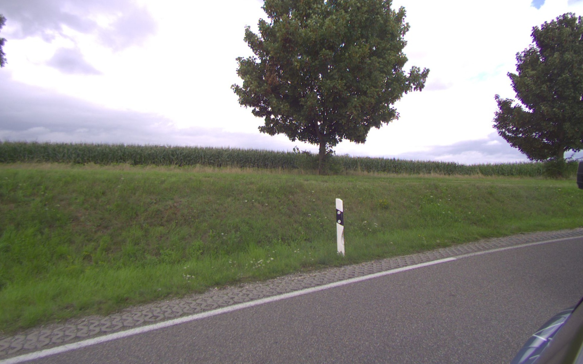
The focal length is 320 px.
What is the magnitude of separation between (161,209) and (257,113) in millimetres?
12278

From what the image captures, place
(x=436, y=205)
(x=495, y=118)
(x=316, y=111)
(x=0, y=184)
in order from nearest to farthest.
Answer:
1. (x=0, y=184)
2. (x=436, y=205)
3. (x=316, y=111)
4. (x=495, y=118)

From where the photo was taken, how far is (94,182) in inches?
271

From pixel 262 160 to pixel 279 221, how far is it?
67.6 ft

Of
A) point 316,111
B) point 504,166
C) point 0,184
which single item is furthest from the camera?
point 504,166

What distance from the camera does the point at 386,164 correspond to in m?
31.7

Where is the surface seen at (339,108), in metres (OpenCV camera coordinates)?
(2.32, -3.44, 15.63)

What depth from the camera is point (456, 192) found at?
37.7 ft

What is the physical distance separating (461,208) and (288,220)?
6167 millimetres

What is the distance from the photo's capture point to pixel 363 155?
1387 inches

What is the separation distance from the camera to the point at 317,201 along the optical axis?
8.92 meters

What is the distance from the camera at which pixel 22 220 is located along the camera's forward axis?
5.44 m

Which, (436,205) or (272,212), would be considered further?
(436,205)

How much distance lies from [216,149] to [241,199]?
758 inches

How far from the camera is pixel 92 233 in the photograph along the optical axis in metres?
5.73

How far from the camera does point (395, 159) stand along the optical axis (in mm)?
32330

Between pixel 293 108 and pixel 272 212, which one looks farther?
pixel 293 108

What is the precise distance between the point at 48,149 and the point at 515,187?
27.8 m

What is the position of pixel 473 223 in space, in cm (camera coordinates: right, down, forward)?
(544, 121, 981)

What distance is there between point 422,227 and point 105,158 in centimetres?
2207

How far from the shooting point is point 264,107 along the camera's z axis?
17.3m

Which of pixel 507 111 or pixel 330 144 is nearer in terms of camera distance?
pixel 330 144

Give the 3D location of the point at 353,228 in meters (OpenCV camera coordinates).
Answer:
(1.57, 1.14, 8.24)
